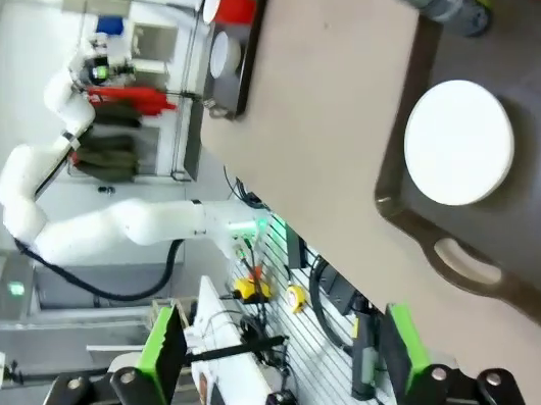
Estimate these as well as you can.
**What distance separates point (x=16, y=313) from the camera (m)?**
3.311 m

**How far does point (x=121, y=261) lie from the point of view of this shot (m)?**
4.811 m

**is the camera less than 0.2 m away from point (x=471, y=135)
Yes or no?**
no

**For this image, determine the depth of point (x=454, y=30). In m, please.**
0.325 m

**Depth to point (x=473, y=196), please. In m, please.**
0.279 m

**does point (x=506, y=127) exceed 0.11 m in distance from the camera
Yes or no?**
yes

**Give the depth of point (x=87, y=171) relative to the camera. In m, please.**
3.803 m

